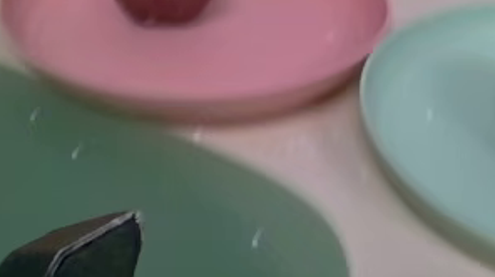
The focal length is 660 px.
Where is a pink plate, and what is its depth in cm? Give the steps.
Pixel: (295, 19)
Endpoints: (15, 42), (386, 7)
Span in the image = sqrt((386 - 15)**2 + (42 - 7)**2) = 373 px
Real span ~ 18.3 cm
Distance = focal length * real span / span in the image = 660 * 18.3 / 373 = 32.4 cm
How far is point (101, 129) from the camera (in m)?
0.280
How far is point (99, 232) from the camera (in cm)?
8.5
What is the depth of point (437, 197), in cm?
24.9
